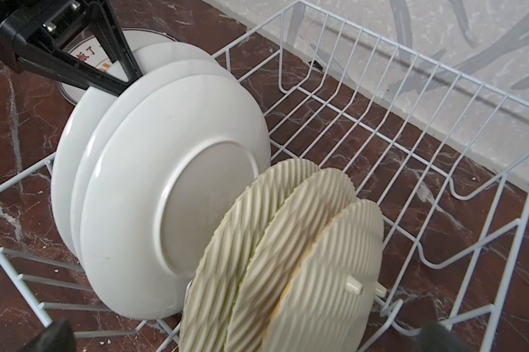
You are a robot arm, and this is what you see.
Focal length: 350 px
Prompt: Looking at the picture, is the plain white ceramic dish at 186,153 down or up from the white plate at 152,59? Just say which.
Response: down

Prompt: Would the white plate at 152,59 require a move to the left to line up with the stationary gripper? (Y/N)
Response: N

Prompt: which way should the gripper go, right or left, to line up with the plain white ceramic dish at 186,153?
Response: left

